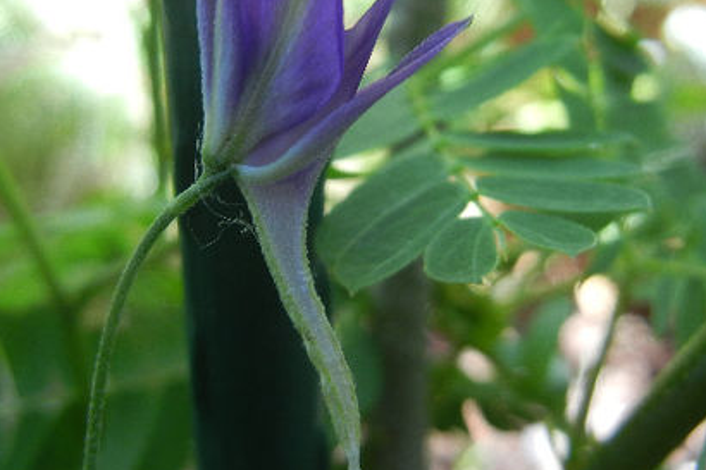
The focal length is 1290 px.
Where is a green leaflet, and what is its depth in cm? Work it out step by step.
Pixel: (563, 195)
Endpoints: (477, 186), (648, 202)
Size in the image = sqrt((648 - 477)^2 + (202 - 186)^2) = 172 px
Real size: about 1.2 cm
Distance from the camera = focal length * real size / size in the image = 1290 * 1.2 / 172 = 9.0 cm
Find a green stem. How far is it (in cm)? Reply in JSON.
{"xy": [7, 197], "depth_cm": 12.3}
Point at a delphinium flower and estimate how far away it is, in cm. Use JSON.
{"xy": [284, 98], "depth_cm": 7.1}
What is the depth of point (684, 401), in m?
0.08
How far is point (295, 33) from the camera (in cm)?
7.0
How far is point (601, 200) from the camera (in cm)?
8.8
